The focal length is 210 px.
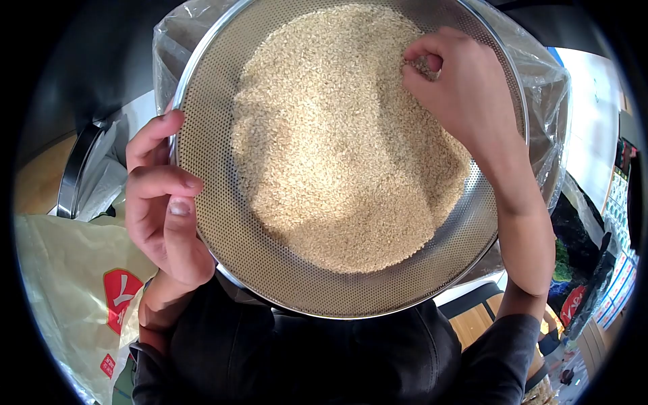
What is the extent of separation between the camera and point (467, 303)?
0.797m

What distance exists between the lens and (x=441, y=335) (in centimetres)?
18.8

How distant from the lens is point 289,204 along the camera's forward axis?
239 mm

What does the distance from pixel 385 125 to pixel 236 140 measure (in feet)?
0.545

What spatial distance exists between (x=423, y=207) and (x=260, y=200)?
0.211 metres

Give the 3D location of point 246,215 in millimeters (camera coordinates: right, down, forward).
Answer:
(-94, 15, 227)

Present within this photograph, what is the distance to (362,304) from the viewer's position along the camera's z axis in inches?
9.40

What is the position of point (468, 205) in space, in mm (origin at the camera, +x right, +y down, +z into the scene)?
(206, 4, 254)

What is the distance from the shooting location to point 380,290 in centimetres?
25.7

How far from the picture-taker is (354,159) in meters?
0.233

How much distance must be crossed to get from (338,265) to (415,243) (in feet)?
0.379

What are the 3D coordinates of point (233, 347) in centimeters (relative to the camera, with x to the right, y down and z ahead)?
(-11.3, 17.4, 18.3)

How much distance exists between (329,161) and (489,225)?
235 millimetres

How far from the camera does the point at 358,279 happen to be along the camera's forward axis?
0.894 ft

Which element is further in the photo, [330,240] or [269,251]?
[330,240]

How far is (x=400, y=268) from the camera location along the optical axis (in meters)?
0.278

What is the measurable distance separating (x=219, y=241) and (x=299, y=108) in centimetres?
15.8

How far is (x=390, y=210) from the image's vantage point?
0.857 ft

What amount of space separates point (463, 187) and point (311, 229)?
0.754ft
